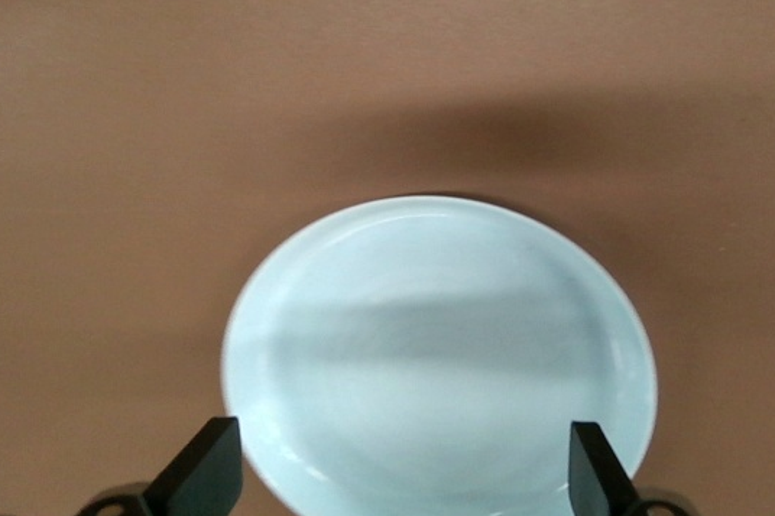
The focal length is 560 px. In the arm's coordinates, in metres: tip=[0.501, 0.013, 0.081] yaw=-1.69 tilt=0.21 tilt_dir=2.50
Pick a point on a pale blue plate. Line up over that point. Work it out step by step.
Pale blue plate: at (420, 344)
Where the gripper would land: (440, 313)
Error right in the picture ≈ -0.010 m
Error up in the picture ≈ -0.016 m
Picture right, in the arm's axes = (cos(yaw), sin(yaw)) = (cos(-1.69), sin(-1.69)) = (-0.119, -0.993)
Picture up, in the arm's axes = (-sin(yaw), cos(yaw)) = (0.993, -0.119)
Move = error right * picture right + error up * picture up = -0.010 * (-0.119, -0.993) + (-0.016) * (0.993, -0.119) = (-0.015, 0.012) m
New position = tip + move = (0.501, 0.013) + (-0.015, 0.012) = (0.486, 0.025) m
Length of the move = sqrt((-0.015)^2 + 0.012^2) = 0.019 m
Lined up before moving (within 0.02 m)? 0.019 < 0.02, so yes
